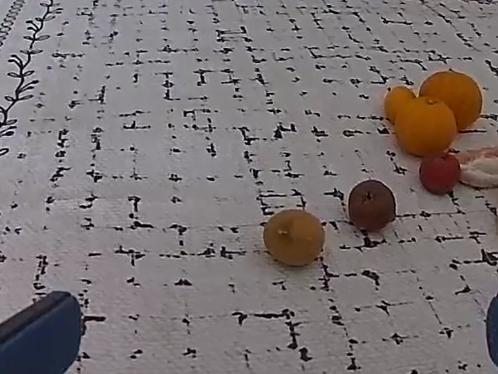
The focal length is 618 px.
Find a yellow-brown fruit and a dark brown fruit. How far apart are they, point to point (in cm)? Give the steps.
Yellow-brown fruit: at (294, 236), depth: about 27.9 cm
Dark brown fruit: at (371, 205), depth: about 30.6 cm
Gap across the image: about 4.0 cm
Depth gap = 30.6 - 27.9 = 2.7 cm
Total distance = sqrt(gap across the image^2 + depth gap^2) = sqrt(4.0^2 + 2.7^2) = 4.8 cm
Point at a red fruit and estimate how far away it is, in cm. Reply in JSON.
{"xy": [439, 172], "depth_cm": 34.1}
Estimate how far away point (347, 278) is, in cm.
28.3
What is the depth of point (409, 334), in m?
0.255
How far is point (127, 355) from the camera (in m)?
0.229
